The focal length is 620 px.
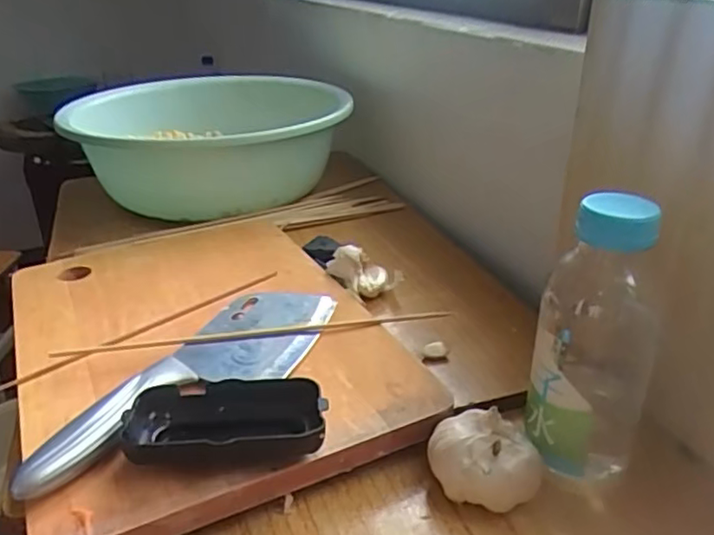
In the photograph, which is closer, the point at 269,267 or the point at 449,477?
the point at 449,477

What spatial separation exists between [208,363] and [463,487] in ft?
0.571

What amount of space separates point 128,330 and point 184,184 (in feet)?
0.498

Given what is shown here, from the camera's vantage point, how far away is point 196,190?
0.533 meters

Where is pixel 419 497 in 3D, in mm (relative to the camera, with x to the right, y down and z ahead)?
(36, 131, 354)

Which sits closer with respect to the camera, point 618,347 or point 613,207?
point 613,207

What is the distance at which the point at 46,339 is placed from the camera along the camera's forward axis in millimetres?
409

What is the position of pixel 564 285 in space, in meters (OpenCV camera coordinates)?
(0.108, 0.009, 0.324)

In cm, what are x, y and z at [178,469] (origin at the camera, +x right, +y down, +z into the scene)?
(-9.3, 10.5, 32.1)

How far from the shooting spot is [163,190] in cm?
53.2

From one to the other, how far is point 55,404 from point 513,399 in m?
0.285

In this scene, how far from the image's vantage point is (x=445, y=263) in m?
0.559

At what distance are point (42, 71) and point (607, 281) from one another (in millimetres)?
912

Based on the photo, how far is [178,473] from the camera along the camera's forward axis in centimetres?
32.1

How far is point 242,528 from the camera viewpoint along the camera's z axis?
33.2 cm

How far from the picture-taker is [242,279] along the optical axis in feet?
1.606

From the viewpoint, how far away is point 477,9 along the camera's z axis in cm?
54.7

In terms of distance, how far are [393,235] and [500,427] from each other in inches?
11.56

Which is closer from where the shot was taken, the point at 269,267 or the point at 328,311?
the point at 328,311

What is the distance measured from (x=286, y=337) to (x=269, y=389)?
0.075 m

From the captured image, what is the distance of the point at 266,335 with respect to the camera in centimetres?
42.3

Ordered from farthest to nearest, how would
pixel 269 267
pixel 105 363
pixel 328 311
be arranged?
pixel 269 267 > pixel 328 311 > pixel 105 363

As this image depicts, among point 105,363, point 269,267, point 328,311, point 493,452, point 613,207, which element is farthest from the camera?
point 269,267
